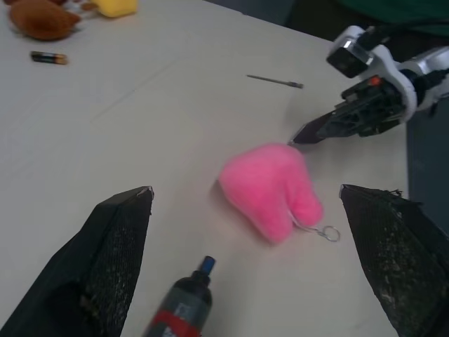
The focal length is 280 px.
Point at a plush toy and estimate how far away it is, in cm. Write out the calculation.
Location: (265, 182)
Edge pixels: (252, 149), (290, 234)
Apparent size = √((290 − 252)² + (234 − 149)²) = 93 px
Actual size ≈ 8.7 cm
Depth = focal length × actual size ÷ apparent size = 280 × 8.7 ÷ 93 = 26.2 cm
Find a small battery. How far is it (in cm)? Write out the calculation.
Location: (38, 56)
Edge pixels: (30, 56), (67, 59)
Apparent size = √((67 − 30)² + (59 − 56)²) = 37 px
Actual size ≈ 5.0 cm
Depth = focal length × actual size ÷ apparent size = 280 × 5.0 ÷ 37 = 37.8 cm
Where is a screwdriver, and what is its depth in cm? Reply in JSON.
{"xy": [293, 84], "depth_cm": 46.8}
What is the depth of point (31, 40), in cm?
43.4
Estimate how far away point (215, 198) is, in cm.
28.0
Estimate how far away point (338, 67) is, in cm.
30.0
